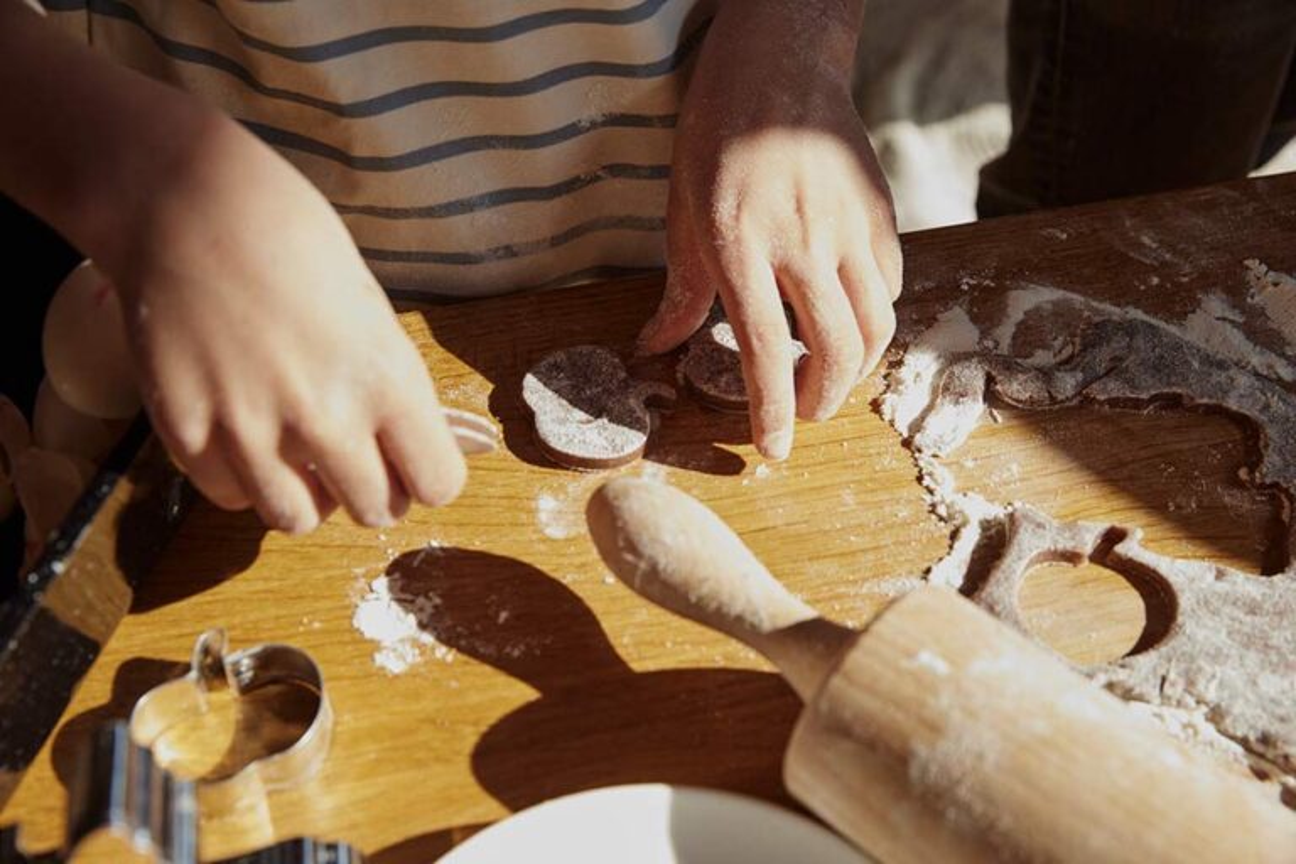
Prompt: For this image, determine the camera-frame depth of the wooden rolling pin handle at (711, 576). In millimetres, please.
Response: 590 millimetres

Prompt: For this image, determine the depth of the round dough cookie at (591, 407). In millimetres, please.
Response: 689 millimetres

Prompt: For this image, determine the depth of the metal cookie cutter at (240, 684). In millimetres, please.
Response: 605 millimetres

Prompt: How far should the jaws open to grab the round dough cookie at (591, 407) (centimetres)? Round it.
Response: 5 centimetres

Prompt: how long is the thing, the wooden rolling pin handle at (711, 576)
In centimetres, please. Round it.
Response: 9 centimetres

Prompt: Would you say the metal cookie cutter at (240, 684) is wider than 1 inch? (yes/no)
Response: Yes

